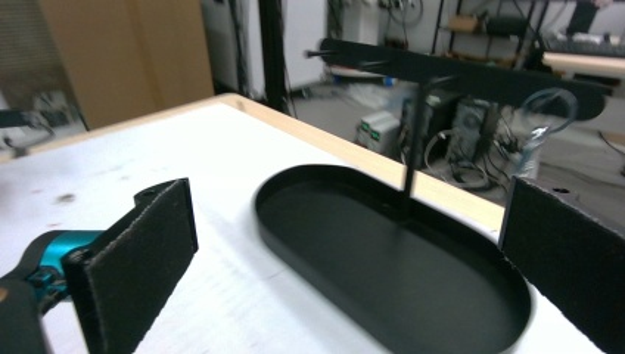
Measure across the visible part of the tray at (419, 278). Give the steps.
Actual size ≈ 29.1 cm
Edges: (256, 194), (519, 337)
Apparent size = sqrt((519 - 256)^2 + (337 - 194)^2) = 299 px
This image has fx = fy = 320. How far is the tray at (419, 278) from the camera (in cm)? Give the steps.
Distance = focal length * actual size / apparent size = 320 * 29.1 / 299 = 31.1 cm
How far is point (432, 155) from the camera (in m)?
1.732
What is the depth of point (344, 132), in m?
2.237
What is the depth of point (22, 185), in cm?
44.8
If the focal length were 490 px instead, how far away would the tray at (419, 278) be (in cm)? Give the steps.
Distance = focal length * actual size / apparent size = 490 * 29.1 / 299 = 47.7 cm
